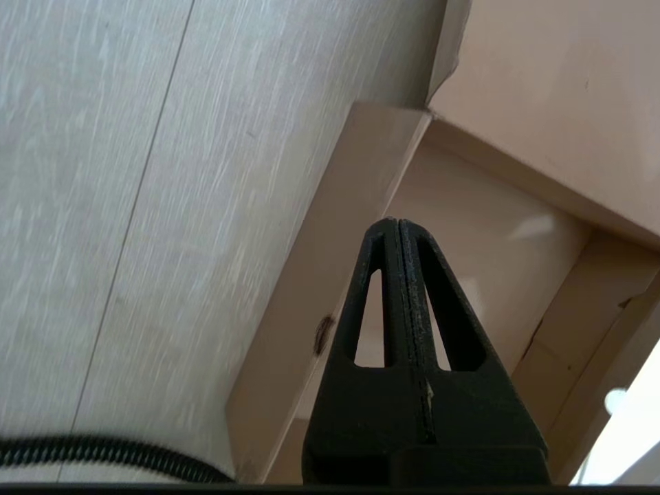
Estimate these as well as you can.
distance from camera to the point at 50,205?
31.4cm
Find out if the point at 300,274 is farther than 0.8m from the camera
nope
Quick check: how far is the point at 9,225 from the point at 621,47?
43.5cm
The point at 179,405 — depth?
39.3cm
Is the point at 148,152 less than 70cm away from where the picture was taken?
yep
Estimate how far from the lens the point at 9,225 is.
31.2cm
